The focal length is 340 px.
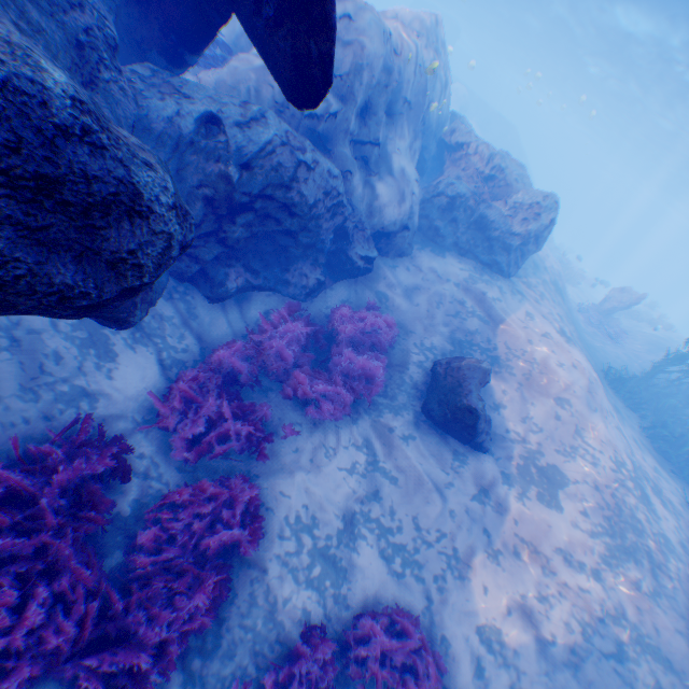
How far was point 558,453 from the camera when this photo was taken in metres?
8.17

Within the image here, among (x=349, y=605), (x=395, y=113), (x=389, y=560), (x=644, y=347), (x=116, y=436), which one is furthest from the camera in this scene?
(x=644, y=347)

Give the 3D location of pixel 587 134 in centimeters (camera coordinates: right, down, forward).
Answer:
(3763, -3263, 5341)

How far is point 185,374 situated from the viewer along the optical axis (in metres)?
6.42

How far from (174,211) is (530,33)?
4786 centimetres

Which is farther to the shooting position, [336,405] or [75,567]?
[336,405]

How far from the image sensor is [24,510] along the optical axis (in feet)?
12.0

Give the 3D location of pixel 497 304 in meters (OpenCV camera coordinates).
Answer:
(4.75, -1.25, 10.66)

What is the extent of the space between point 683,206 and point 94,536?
71.4 meters

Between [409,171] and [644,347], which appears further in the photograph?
[644,347]

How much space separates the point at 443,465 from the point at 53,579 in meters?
6.36

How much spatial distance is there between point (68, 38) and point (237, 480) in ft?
19.9

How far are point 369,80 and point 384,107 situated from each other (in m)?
0.98

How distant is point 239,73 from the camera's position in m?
7.58

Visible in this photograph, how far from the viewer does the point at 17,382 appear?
447 cm

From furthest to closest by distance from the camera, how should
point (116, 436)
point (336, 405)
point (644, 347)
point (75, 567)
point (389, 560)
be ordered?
point (644, 347) → point (336, 405) → point (389, 560) → point (116, 436) → point (75, 567)

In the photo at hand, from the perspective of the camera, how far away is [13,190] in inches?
91.7

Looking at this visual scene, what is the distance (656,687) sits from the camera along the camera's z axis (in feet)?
18.7

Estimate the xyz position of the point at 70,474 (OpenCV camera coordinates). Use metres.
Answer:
(-3.02, 1.43, 3.80)

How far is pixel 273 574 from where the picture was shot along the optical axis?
206 inches

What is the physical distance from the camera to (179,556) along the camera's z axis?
452cm

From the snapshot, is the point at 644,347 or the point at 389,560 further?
the point at 644,347

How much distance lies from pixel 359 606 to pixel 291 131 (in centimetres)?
853
